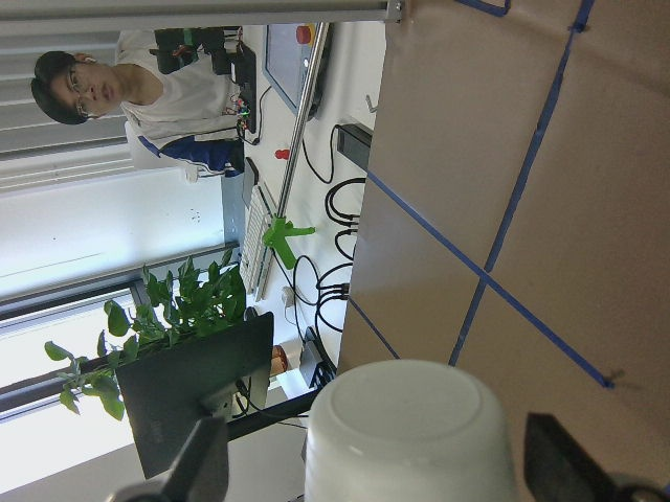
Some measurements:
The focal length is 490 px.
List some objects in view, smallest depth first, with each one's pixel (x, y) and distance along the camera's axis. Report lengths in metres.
1. black power adapter: [354, 141]; 0.780 m
2. red emergency stop button: [305, 33]; 0.789 m
3. black computer monitor: [165, 393]; 0.984 m
4. green plastic part: [280, 229]; 1.006 m
5. white keyboard: [254, 256]; 1.378 m

